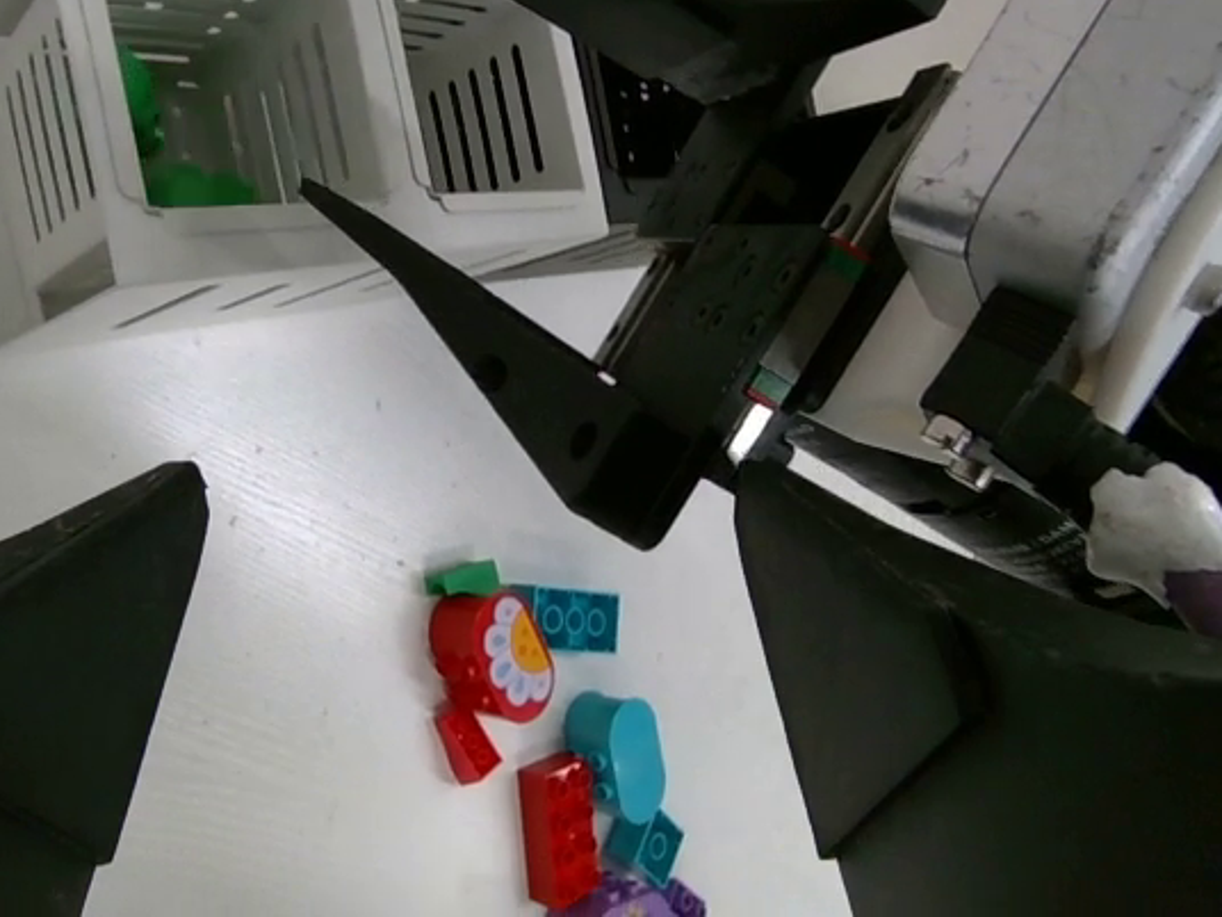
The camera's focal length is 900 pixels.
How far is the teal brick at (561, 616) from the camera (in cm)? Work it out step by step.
Real size ≈ 3.0 cm
Opposite edges: (559, 651), (564, 590)
Size in the image = √((564 − 559)² + (651 − 590)²) = 61 px
Distance from the camera = focal length × real size ÷ size in the image = 900 × 3.0 ÷ 61 = 44.3 cm
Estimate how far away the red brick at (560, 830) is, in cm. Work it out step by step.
Real size ≈ 3.6 cm
Opposite edges: (523, 834), (594, 828)
Size in the image = √((594 − 523)² + (834 − 828)²) = 71 px
Distance from the camera = focal length × real size ÷ size in the image = 900 × 3.6 ÷ 71 = 45.6 cm
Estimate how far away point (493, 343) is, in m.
0.18
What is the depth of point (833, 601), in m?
0.11
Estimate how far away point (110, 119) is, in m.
0.21
